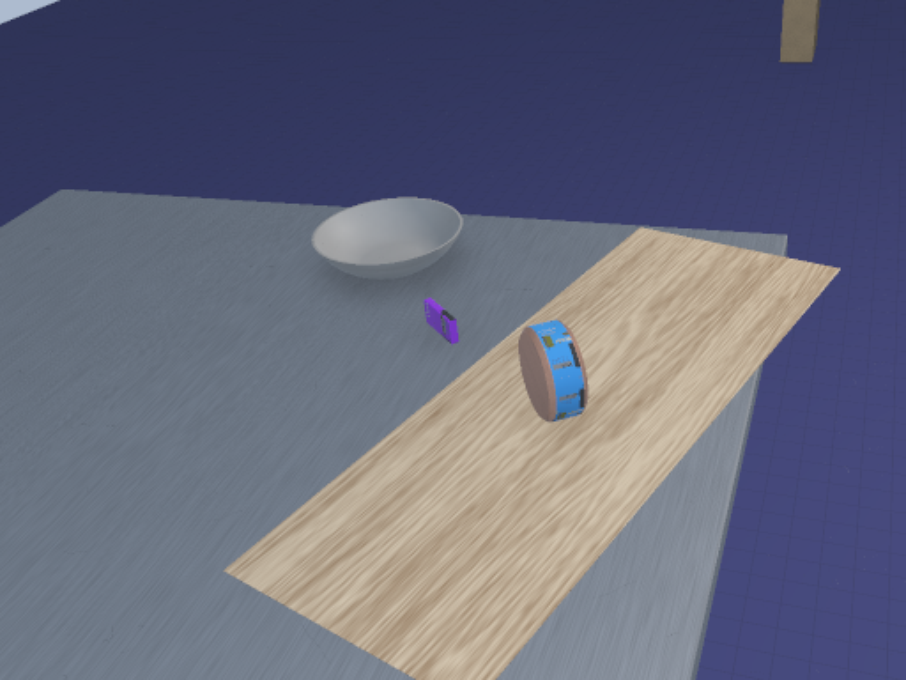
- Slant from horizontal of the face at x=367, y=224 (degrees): 47
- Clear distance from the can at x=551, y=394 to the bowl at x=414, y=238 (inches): 9.0
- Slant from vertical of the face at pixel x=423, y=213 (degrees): 37
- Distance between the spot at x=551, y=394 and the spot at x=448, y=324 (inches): 7.6
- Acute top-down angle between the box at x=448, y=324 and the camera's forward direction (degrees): 25
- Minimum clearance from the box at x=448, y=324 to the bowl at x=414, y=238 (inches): 2.6
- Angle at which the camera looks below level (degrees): 31
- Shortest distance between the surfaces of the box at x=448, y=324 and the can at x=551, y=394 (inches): 4.4
